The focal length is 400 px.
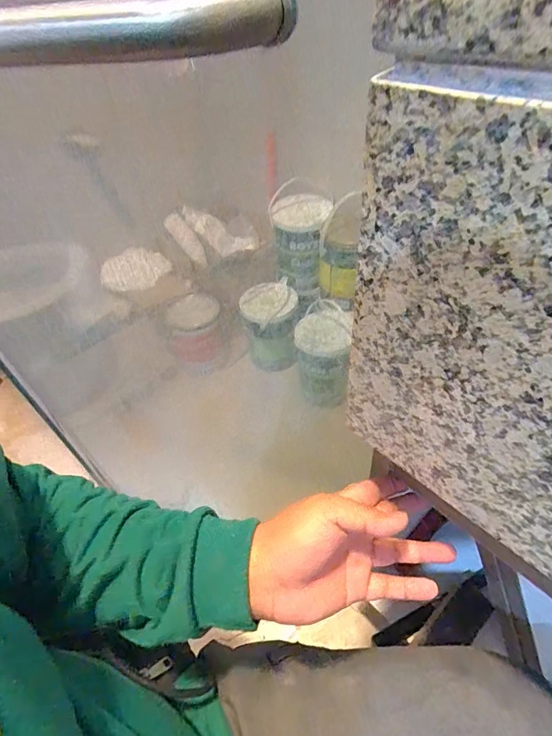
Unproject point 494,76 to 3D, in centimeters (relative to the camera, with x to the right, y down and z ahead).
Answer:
(6.8, -9.1, 12.4)

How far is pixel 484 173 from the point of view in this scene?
13.7cm

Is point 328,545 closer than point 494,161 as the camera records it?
No

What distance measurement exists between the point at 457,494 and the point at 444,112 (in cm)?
21.1

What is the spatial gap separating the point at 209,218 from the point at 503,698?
133.8 cm

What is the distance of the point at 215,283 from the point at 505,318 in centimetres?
120.9

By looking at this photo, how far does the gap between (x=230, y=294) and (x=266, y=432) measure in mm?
484

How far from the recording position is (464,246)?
0.158 meters

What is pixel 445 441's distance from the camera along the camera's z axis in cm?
23.3

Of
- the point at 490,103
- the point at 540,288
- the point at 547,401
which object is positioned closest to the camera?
the point at 490,103

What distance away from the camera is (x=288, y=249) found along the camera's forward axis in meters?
1.109

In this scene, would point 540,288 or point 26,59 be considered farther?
point 26,59

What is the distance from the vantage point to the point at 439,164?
14.7cm

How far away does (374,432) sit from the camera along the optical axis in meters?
0.287

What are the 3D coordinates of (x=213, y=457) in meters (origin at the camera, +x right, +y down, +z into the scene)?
(-0.190, 0.270, 1.204)

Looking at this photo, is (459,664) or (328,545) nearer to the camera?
(328,545)

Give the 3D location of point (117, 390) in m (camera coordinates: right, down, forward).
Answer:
(-0.462, 0.064, 1.161)

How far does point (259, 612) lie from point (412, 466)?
0.491 ft

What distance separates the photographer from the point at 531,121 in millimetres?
120

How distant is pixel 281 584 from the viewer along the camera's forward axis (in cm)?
27.6

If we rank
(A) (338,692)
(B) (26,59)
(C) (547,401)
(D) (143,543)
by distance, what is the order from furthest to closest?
(A) (338,692) → (D) (143,543) → (B) (26,59) → (C) (547,401)

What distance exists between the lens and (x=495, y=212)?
0.466 ft
